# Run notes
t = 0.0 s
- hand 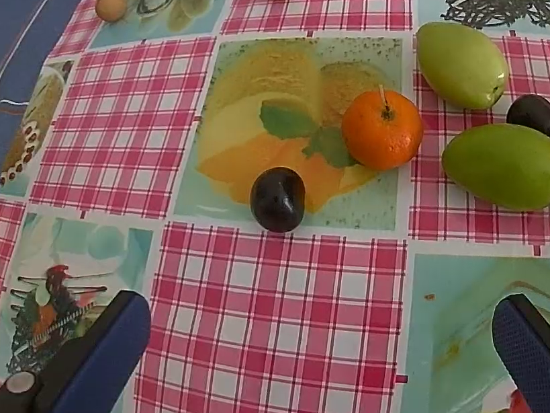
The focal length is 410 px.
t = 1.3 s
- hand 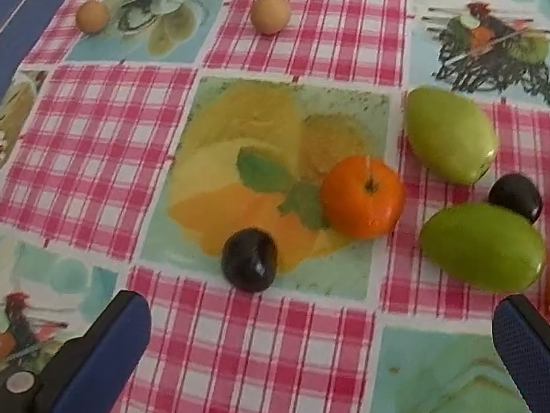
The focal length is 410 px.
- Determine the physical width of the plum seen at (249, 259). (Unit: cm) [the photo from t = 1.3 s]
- around 2.5 cm
